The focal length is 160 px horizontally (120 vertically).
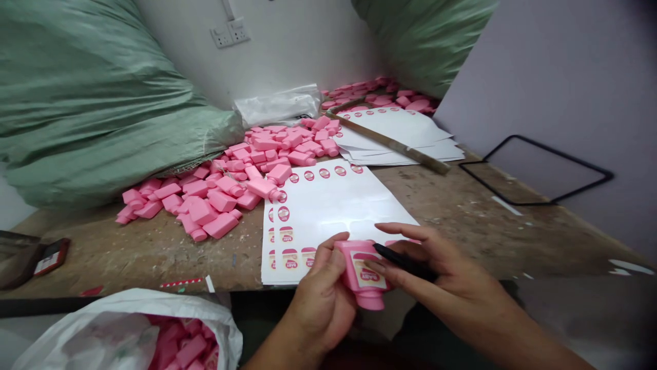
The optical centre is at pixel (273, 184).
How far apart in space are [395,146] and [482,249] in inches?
13.04

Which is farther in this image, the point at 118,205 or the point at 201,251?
the point at 118,205

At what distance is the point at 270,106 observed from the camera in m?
0.69

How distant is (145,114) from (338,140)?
26.02 inches

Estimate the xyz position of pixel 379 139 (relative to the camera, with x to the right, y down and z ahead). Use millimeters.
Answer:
(315, -178, 475)

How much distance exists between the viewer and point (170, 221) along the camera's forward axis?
1.446 feet

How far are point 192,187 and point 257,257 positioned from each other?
33.5 centimetres

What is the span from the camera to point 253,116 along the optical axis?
28.65 inches

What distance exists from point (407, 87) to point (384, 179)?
53.5 centimetres

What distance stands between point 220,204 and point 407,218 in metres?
0.37

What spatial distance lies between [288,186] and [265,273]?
240mm

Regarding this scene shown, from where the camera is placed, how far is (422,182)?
14.07 inches

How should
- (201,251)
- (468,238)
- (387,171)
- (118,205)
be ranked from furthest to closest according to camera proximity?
(118,205)
(387,171)
(201,251)
(468,238)

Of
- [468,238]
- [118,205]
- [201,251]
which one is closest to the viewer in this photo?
[468,238]

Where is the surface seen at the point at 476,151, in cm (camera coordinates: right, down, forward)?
(47.9, -10.4, 37.7)

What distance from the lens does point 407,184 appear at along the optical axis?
0.36 metres

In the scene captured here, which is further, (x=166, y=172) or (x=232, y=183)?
(x=166, y=172)

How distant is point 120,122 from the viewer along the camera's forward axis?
0.51 meters

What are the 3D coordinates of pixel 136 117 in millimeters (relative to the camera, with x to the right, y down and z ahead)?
(-453, -295, 527)

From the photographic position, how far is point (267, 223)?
1.093 ft

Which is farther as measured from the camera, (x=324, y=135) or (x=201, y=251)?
(x=324, y=135)

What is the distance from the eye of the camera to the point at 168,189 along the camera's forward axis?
1.566 feet

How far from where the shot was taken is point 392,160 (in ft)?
1.37
